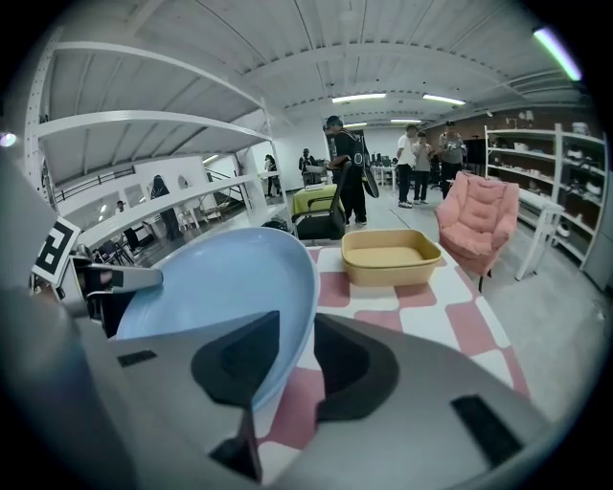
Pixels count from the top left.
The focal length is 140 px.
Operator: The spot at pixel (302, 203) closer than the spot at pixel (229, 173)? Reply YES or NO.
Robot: YES.
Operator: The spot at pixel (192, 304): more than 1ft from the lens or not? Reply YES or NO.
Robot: NO.
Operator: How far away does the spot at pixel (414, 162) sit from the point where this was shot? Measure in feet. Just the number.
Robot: 7.2
